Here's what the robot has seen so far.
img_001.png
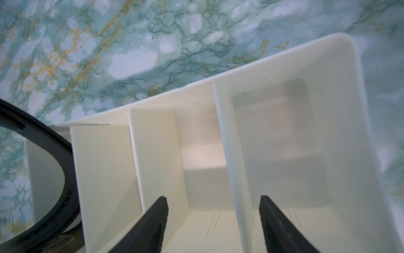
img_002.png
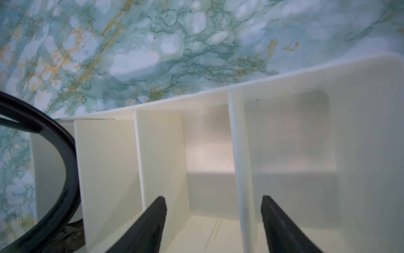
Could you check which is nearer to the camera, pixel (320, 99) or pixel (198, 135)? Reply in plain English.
Of pixel (198, 135) and pixel (320, 99), the one nearer the lens is pixel (320, 99).

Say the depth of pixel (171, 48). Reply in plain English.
Measured from the camera, pixel (171, 48) is 170 mm away.

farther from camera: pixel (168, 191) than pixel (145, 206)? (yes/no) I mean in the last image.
Yes.

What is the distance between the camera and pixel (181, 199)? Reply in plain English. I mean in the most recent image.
From the lens, pixel (181, 199) is about 154 mm away.

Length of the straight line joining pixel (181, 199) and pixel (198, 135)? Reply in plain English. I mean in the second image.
Pixel (181, 199) and pixel (198, 135) sit about 68 mm from each other.

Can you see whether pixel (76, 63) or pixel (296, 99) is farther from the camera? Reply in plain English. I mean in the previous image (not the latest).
From the camera's viewpoint, the farther of pixel (76, 63) and pixel (296, 99) is pixel (76, 63).

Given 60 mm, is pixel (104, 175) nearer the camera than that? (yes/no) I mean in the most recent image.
No.

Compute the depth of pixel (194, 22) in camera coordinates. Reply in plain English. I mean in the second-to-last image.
Along the camera's viewing axis, pixel (194, 22) is 169 mm out.

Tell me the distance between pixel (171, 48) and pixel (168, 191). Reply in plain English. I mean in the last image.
The distance of pixel (171, 48) from pixel (168, 191) is about 150 mm.

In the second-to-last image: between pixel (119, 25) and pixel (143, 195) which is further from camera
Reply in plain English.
Comparing how far pixel (119, 25) and pixel (143, 195) are from the camera, the farther is pixel (119, 25).

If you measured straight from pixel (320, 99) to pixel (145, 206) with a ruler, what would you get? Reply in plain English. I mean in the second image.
The real-world distance between pixel (320, 99) and pixel (145, 206) is approximately 170 mm.

